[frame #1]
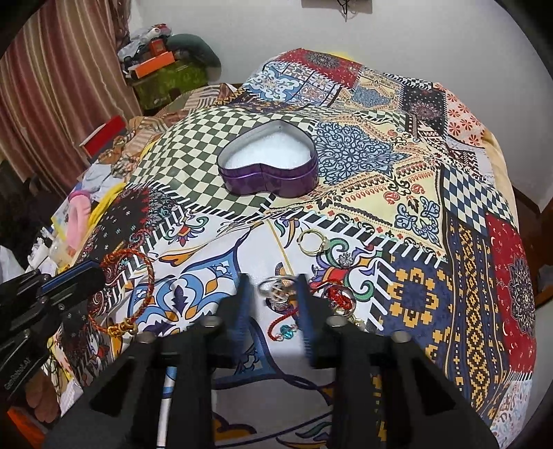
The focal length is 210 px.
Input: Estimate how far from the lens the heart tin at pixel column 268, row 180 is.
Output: approx. 7.7 in
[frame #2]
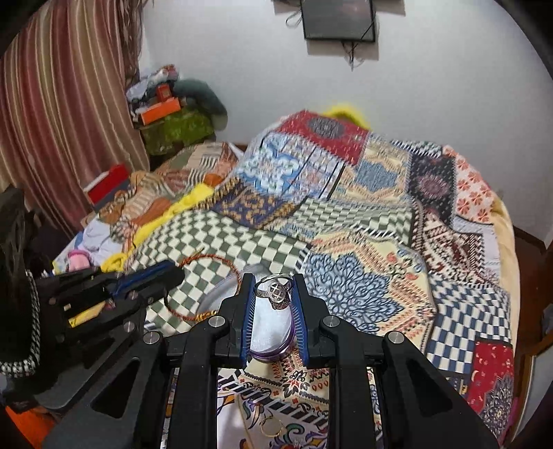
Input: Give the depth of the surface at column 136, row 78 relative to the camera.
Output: approx. 50.8 in
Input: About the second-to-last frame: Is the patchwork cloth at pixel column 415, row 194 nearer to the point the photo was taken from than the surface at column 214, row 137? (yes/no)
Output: yes
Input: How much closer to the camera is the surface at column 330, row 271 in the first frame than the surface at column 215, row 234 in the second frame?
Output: 6.4 in
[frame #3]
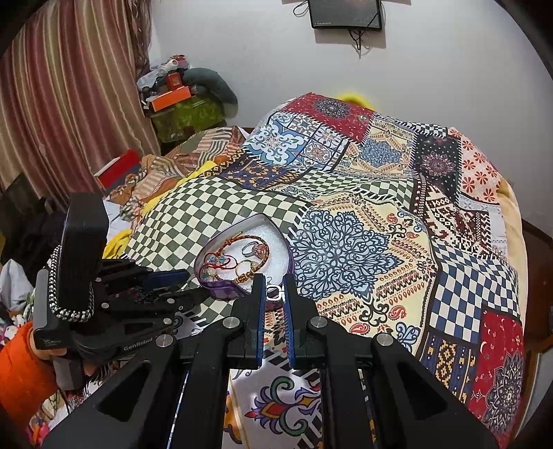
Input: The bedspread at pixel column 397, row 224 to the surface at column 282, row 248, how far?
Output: approx. 6.0 in
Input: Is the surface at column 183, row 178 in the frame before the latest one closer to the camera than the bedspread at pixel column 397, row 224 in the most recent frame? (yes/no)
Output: no
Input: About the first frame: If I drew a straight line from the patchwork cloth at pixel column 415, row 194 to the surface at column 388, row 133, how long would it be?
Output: approx. 5.8 in
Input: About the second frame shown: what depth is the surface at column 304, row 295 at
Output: approx. 3.9 in
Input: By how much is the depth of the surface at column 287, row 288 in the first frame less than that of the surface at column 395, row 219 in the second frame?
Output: 6.7 in
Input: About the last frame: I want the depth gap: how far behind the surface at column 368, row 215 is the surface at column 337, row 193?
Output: approx. 1.6 in
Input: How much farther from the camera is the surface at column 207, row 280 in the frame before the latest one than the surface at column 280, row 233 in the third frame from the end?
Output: 4.2 in
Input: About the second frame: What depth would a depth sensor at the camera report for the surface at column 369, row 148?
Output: approx. 20.6 in
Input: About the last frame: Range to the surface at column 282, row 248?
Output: approx. 8.2 in
